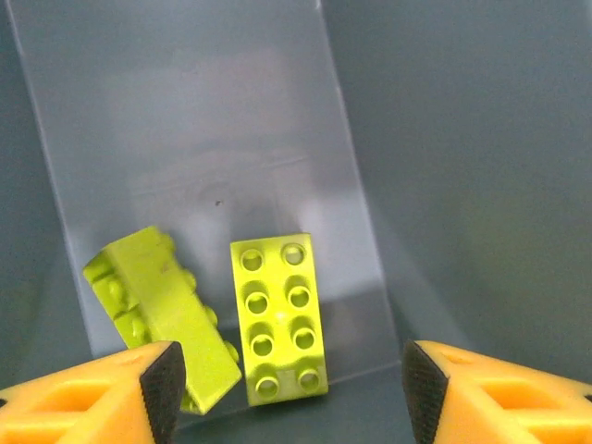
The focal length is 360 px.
Input: Between the grey-blue container at pixel (213, 139) and the spot at pixel (570, 260), which is at greater depth?
Output: My answer is the grey-blue container at pixel (213, 139).
Input: Between the spot at pixel (240, 88) and the spot at pixel (499, 67), which is at greater depth?
Output: My answer is the spot at pixel (240, 88).
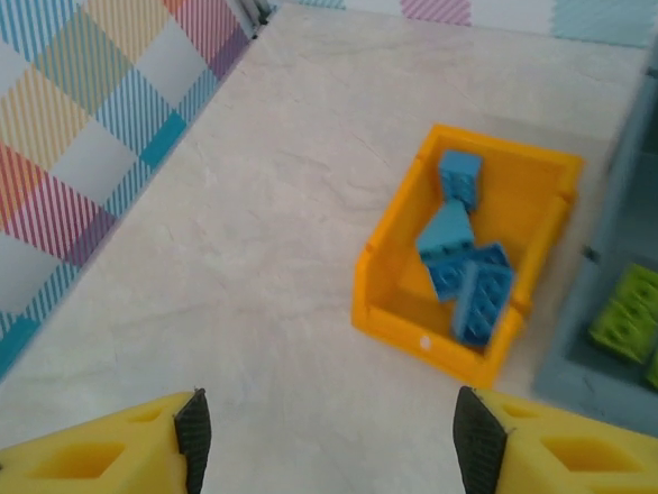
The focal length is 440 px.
Input: Between the spot at pixel (328, 202) and the spot at pixel (125, 121), which is at greater depth?
Output: My answer is the spot at pixel (125, 121).
Input: Between the spot at pixel (551, 391) and the spot at pixel (49, 326), which is at greater depth?
Output: My answer is the spot at pixel (49, 326).
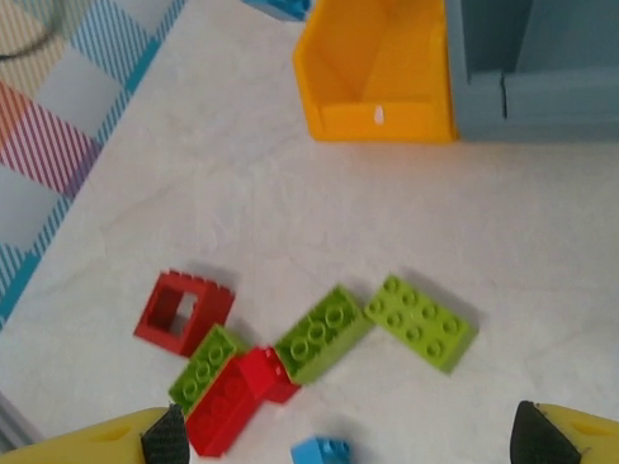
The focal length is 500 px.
Input: Between the spot at pixel (108, 47) and the spot at pixel (400, 345), which is at greater depth?
Output: My answer is the spot at pixel (108, 47).
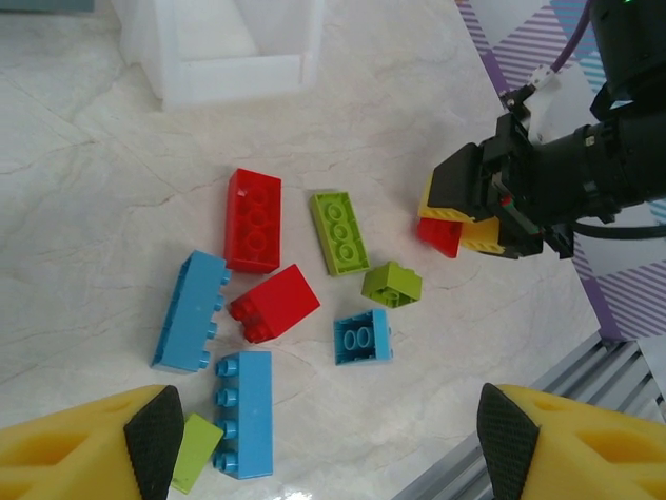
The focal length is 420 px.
Input: Between the spot at pixel (434, 350) and the spot at pixel (561, 123), which is at greater depth?
Output: My answer is the spot at pixel (561, 123).
